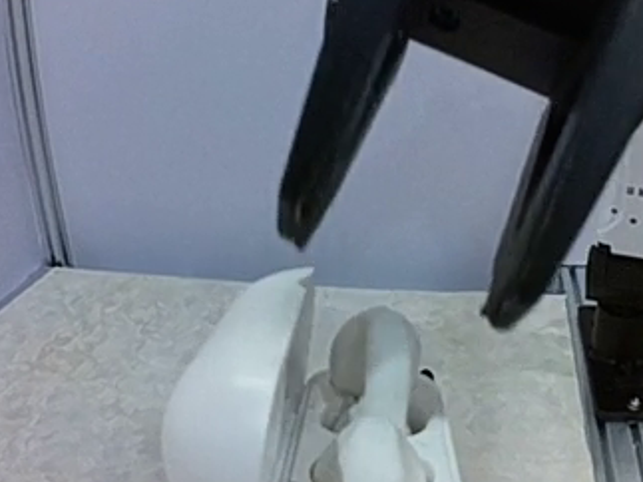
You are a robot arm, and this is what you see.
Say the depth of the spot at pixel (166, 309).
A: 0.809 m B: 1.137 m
A
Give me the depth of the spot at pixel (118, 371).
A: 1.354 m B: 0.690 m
B
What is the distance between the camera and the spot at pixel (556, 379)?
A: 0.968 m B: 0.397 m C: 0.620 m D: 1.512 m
C
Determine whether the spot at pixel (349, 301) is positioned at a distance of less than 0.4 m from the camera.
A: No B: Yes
A
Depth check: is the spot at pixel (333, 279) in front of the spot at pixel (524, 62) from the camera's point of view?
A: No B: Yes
A
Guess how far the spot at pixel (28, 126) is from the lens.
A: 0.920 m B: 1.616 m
A
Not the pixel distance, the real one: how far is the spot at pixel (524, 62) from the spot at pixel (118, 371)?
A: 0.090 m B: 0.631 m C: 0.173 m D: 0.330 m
B
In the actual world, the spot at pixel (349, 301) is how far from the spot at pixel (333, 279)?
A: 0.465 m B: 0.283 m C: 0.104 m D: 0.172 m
C
